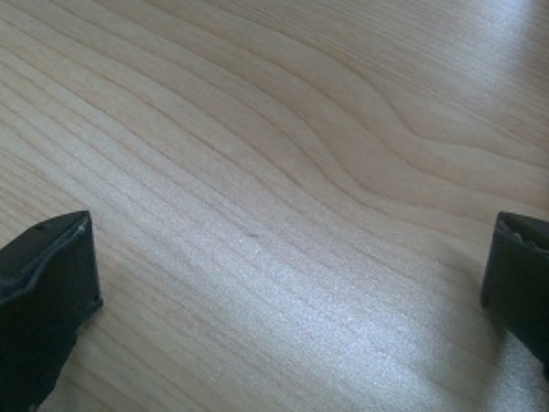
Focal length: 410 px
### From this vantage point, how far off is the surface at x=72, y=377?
about 0.100 m

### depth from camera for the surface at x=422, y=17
about 0.152 m

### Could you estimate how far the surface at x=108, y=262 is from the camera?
about 0.112 m

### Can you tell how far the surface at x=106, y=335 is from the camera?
about 0.104 m

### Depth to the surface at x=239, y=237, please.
about 0.118 m

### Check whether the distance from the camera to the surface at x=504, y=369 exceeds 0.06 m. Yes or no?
yes

